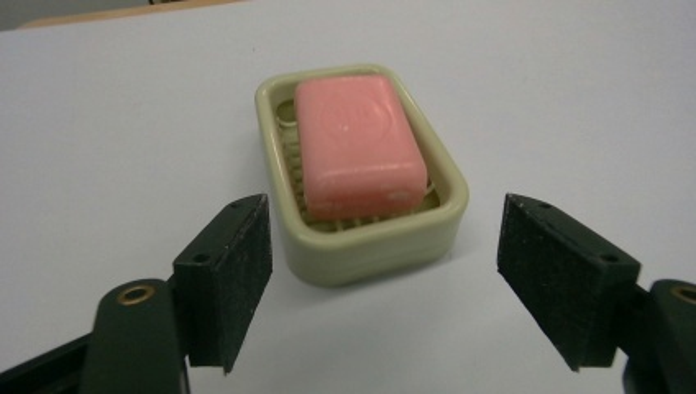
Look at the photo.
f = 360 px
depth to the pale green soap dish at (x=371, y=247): 0.148 m
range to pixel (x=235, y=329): 0.077 m
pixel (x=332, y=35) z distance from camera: 0.303 m
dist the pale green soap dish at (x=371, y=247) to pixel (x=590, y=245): 0.086 m
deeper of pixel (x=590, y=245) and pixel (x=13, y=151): pixel (x=13, y=151)
